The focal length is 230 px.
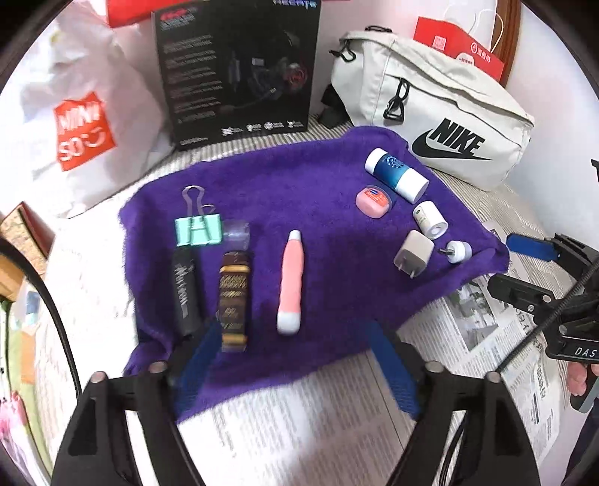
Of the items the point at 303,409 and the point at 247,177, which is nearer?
the point at 303,409

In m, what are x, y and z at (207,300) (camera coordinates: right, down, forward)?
(-0.069, 0.032, 0.169)

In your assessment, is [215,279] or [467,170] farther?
[467,170]

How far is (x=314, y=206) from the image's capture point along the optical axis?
0.754 feet

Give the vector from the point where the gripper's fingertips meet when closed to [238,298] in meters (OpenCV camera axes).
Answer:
(-0.042, -0.006, 0.032)

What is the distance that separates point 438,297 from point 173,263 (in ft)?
0.709

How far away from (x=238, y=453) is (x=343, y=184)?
278 mm

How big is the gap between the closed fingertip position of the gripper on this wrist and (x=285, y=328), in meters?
0.026

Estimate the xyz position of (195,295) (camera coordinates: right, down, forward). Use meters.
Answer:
(-0.076, 0.027, 0.162)

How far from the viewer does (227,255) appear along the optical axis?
182 millimetres

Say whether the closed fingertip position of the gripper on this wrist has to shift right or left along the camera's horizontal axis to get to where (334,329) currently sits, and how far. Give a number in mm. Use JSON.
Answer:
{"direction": "right", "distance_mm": 29}

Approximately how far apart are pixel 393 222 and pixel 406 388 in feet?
0.626

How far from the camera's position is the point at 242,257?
18.2 centimetres

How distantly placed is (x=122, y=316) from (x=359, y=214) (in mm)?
251

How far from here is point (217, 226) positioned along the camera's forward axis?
19.3 centimetres

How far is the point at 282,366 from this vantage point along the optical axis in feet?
0.465

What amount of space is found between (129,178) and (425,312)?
1.256 feet

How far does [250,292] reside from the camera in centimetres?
17.6

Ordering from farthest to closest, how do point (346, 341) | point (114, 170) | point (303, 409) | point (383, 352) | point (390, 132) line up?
point (390, 132) > point (114, 170) > point (346, 341) > point (303, 409) > point (383, 352)

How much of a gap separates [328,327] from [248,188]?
164 mm

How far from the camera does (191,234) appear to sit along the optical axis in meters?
0.191

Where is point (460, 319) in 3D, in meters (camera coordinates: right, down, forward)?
(0.157, 0.057, 0.173)

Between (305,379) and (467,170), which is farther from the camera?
(467,170)

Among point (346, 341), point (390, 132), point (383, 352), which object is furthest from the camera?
point (390, 132)

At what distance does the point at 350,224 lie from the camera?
0.219 m

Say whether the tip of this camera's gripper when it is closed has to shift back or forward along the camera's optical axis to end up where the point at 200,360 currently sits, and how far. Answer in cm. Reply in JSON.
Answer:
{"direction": "back", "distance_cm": 5.1}

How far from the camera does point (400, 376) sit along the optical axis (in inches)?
2.77
